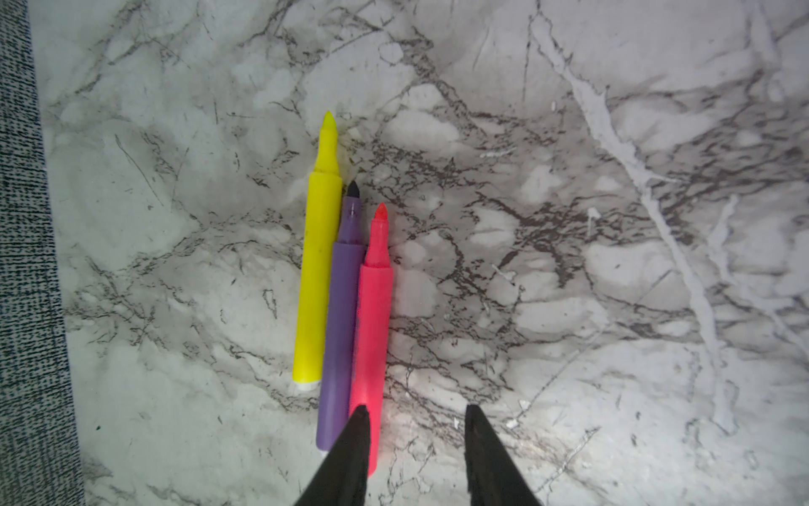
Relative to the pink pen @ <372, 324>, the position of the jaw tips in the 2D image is lower.
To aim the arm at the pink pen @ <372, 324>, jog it 0.7 inches left and 0.2 inches up.
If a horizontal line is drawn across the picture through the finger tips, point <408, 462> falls below it.
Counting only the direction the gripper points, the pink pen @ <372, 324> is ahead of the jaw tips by 1.5 inches.
